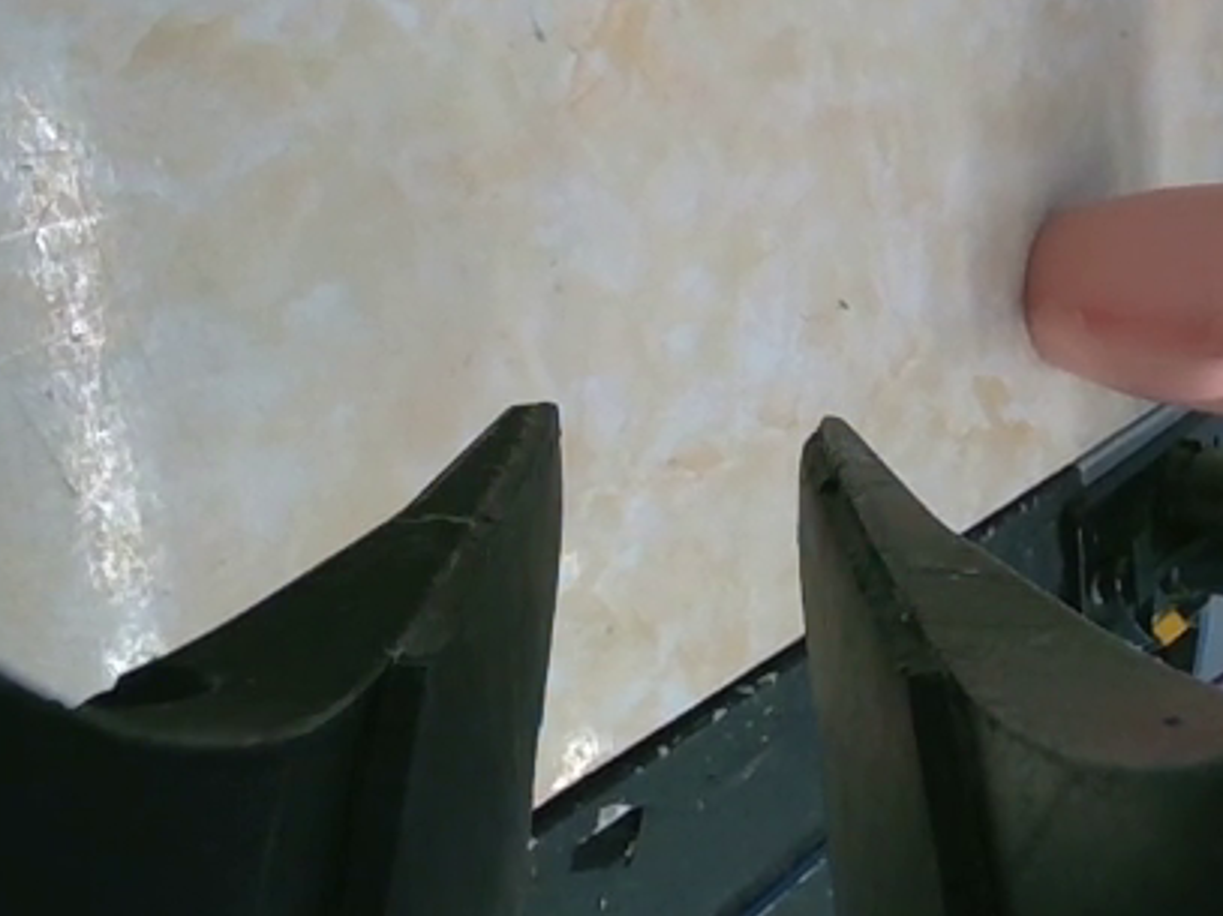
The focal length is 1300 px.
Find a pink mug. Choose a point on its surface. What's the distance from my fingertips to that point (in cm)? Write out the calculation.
Where the fingertips would meet: at (670, 449), depth ≈ 14.9 cm
Pink mug: at (1203, 295), depth ≈ 41.6 cm
Forward = object depth - fingertip depth = 41.6 - 14.9 = 26.7 cm
Right of the fingertips ≈ 17.1 cm
Down from the fingertips ≈ -1.4 cm
Straight-line distance = sqrt(forward^2 + right^2 + down^2) = sqrt(26.7^2 + 17.1^2 + (-1.4)^2) = 31.7 cm
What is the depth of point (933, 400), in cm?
43.1
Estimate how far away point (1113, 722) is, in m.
0.066
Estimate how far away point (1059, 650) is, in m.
0.082
